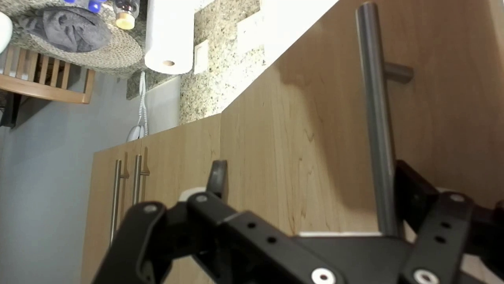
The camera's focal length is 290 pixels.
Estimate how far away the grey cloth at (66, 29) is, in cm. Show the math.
Physical size ≈ 29.8 cm
Edge pixels: (21, 26), (111, 32)
Size in the image = √((111 − 21)² + (32 − 26)²) = 90 px
Distance = focal length × physical size / size in the image = 290 × 29.8 / 90 = 96.0 cm
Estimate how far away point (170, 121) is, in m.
1.169
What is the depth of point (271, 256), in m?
0.078
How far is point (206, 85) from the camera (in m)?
1.031
